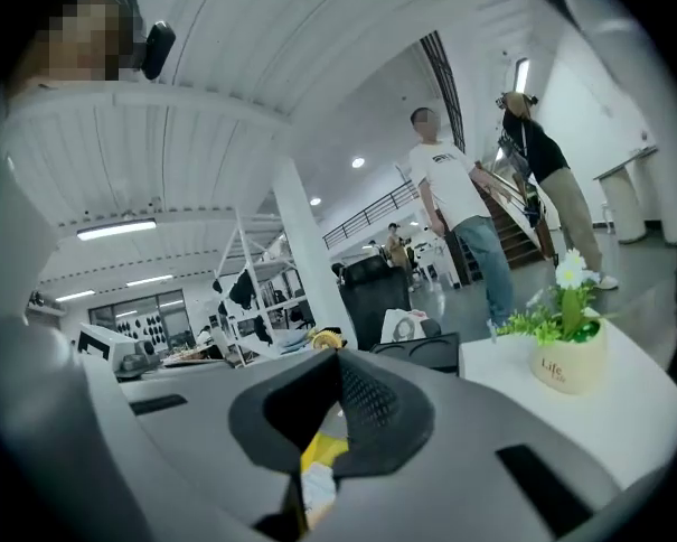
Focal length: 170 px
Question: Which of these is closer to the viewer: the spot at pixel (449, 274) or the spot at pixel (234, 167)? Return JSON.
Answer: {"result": "spot at pixel (234, 167)"}

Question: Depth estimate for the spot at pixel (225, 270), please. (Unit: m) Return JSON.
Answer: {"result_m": 2.52}

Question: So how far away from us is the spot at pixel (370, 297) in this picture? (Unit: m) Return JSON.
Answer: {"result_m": 1.21}

